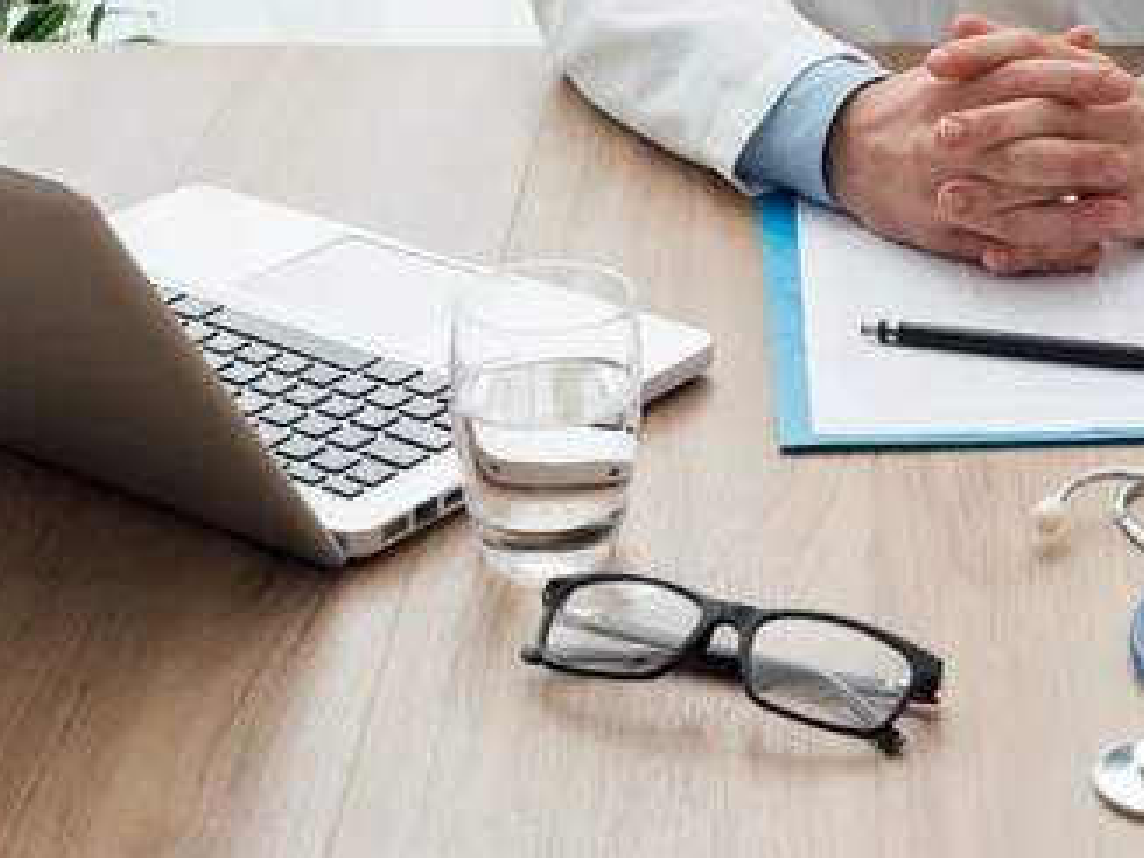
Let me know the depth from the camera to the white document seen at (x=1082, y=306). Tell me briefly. Looks like 1.70 metres.
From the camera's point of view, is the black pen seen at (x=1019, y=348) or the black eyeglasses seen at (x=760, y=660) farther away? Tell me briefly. Looks like the black pen.
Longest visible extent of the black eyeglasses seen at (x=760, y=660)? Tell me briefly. It's about 0.15 metres long.
